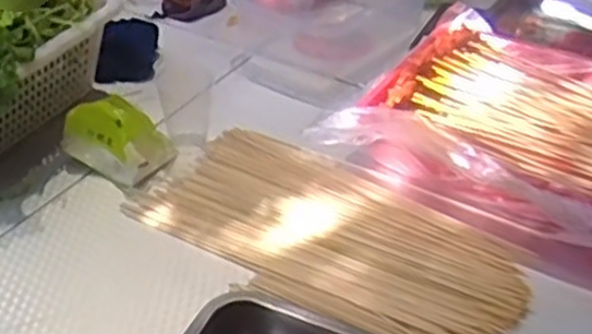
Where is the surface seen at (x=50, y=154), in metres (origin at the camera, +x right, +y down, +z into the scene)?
(-0.278, -0.015, 0.830)

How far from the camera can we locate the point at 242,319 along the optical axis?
612 mm

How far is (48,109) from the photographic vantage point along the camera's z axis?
0.849m

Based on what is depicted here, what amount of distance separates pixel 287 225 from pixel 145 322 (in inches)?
6.85

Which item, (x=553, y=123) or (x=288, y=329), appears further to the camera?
(x=553, y=123)

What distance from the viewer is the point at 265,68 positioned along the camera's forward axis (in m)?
0.995

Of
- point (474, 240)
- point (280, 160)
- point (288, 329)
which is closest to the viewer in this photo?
point (288, 329)

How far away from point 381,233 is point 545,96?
0.854ft

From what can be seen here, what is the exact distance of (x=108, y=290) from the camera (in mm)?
674

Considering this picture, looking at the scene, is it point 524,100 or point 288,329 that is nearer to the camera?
point 288,329

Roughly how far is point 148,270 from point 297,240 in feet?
0.474

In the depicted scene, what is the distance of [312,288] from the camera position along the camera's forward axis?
2.224 ft

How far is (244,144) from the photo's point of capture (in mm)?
852

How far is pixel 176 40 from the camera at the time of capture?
106.4 centimetres

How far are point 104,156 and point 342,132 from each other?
0.830 ft

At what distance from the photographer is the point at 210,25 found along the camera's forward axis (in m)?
1.084

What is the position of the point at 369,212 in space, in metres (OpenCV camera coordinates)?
(0.069, 0.046, 0.763)

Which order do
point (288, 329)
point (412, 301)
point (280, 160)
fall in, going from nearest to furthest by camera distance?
point (288, 329), point (412, 301), point (280, 160)

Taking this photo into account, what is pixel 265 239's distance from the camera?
0.728 metres

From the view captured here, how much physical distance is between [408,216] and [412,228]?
0.87 inches

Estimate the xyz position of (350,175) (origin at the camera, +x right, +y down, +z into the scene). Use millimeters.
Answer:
(55, 10, 824)

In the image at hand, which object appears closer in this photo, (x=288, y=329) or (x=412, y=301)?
(x=288, y=329)

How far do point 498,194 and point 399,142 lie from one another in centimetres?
10.6
